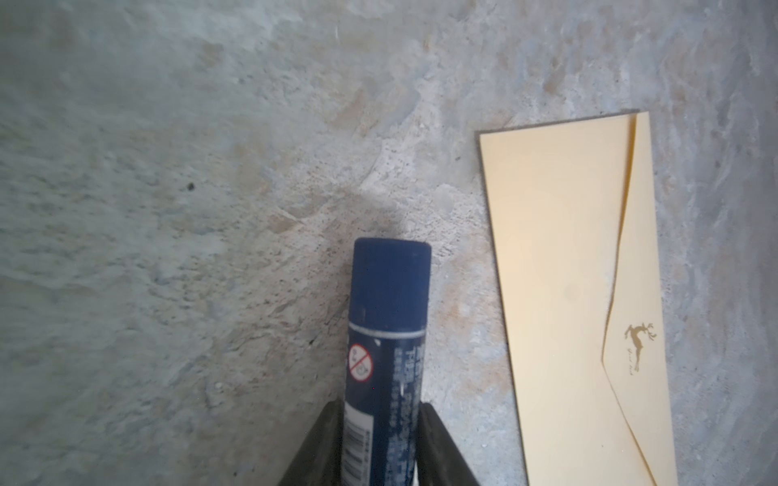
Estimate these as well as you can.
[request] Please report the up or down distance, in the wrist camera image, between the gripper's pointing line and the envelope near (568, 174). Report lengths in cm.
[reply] 6.3 up
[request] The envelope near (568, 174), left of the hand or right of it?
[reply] right
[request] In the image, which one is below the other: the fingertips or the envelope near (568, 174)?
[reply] the fingertips
